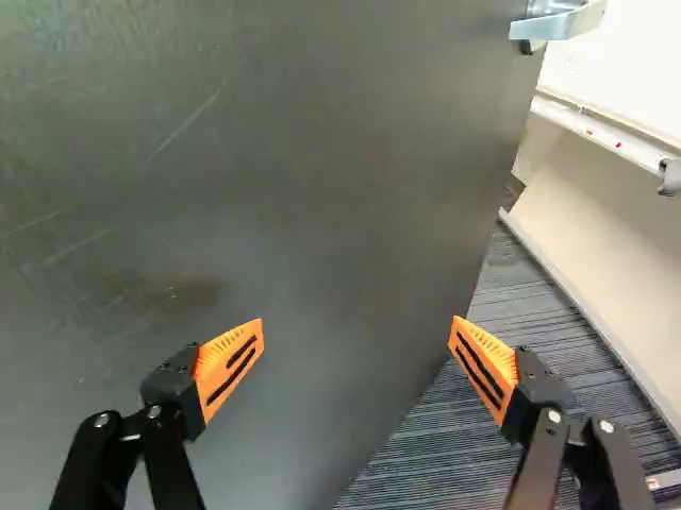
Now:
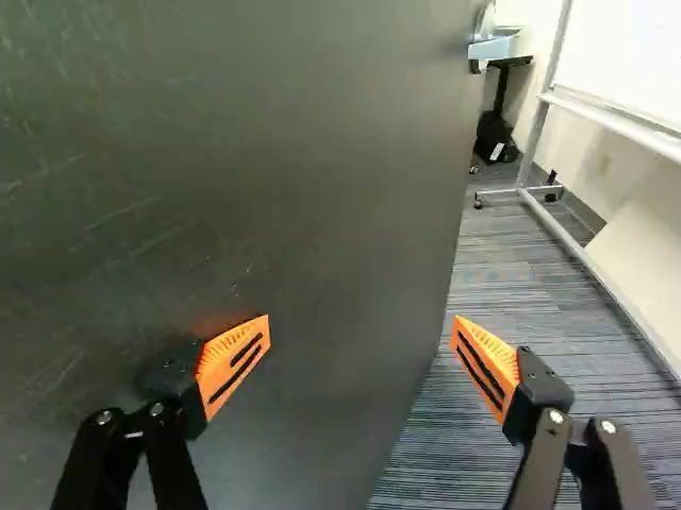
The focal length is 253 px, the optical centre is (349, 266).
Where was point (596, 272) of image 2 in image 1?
[517, 231]
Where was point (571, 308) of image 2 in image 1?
[499, 264]
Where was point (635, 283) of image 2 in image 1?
[547, 236]
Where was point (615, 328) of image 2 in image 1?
[534, 276]
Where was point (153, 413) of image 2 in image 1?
on the gripper
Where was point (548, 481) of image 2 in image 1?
on the gripper
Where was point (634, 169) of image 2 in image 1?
[545, 138]
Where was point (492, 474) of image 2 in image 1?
[434, 406]
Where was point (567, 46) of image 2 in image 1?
hidden
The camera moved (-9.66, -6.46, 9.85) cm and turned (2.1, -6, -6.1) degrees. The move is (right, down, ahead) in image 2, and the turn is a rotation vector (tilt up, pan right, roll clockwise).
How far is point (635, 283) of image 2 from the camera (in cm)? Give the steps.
Same point in image 1: (547, 236)
Lens distortion: too large to triangulate
Depth: about 101.8 cm
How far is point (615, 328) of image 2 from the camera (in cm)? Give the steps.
Same point in image 1: (534, 276)
Lens distortion: too large to triangulate
Depth: about 103.2 cm
